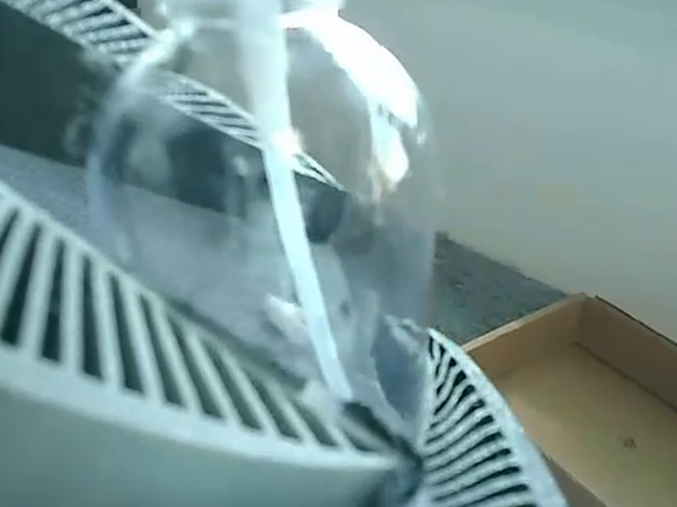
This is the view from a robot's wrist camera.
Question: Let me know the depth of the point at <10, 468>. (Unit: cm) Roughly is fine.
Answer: 6 centimetres

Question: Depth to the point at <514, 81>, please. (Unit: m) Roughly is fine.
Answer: 0.47 metres

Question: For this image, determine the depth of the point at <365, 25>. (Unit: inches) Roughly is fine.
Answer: 21 inches

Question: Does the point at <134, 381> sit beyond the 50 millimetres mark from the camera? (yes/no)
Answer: Yes

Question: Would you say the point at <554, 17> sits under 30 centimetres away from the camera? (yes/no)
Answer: No

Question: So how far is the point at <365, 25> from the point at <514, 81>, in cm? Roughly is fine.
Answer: 14 centimetres

